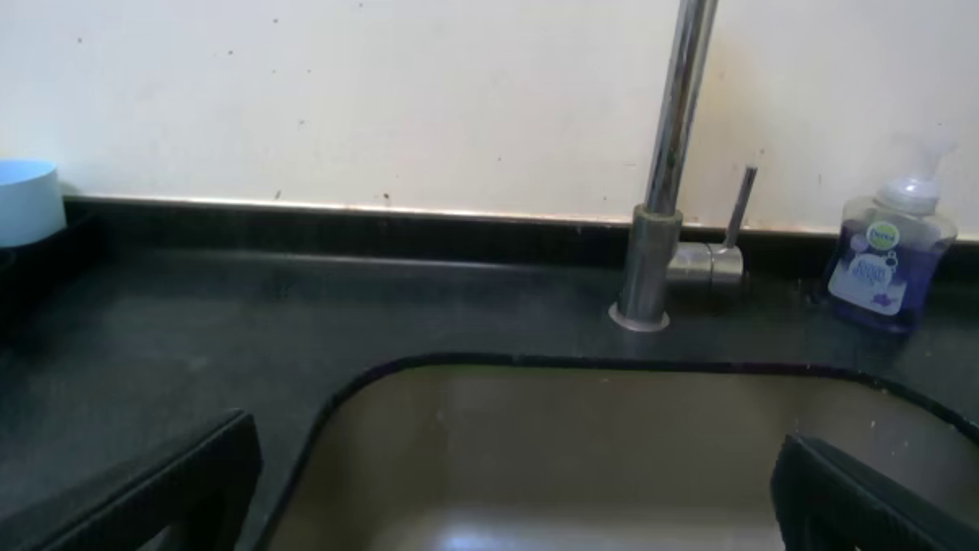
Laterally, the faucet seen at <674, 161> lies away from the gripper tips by 10.6 cm to the right.
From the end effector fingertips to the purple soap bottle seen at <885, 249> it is 44.7 cm.
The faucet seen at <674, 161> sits 37.8 cm from the camera.
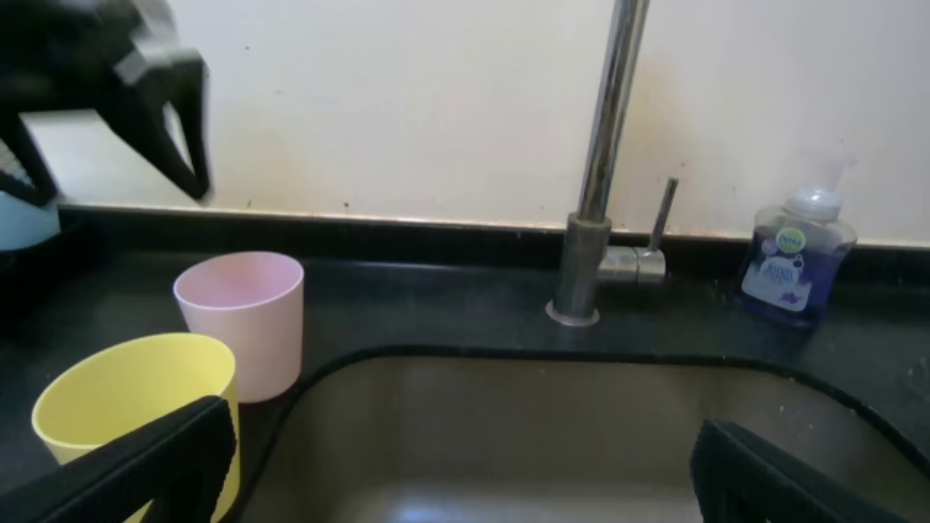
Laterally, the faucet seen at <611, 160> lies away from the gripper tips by 11.0 cm to the right.
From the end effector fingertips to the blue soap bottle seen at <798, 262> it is 45.0 cm.
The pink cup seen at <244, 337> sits 29.2 cm from the camera.
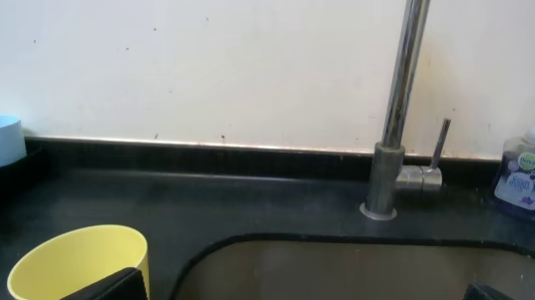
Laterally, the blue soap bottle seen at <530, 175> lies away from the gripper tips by 29.5 cm to the right.
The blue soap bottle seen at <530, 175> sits 42.9 cm from the camera.
